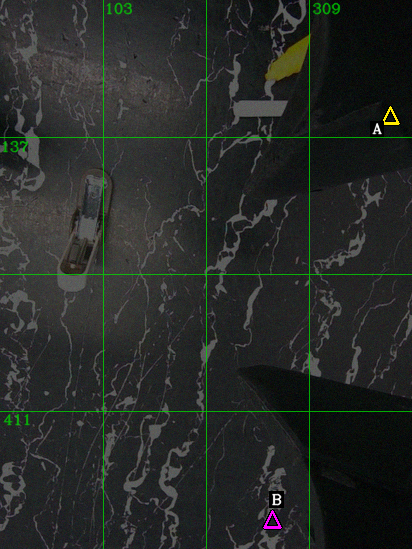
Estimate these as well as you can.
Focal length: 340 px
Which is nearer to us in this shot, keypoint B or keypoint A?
keypoint A
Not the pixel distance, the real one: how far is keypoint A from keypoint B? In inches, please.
19.8
